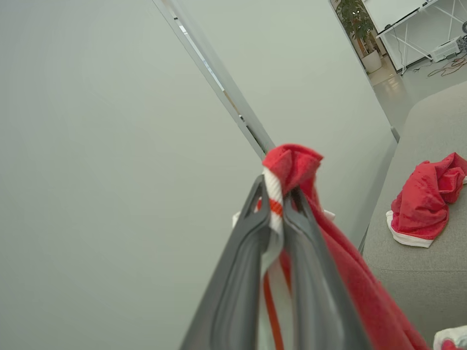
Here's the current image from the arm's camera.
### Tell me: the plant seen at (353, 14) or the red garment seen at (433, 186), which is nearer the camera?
I'd say the red garment.

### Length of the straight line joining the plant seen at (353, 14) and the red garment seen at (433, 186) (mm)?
Roughly 4347 millimeters.

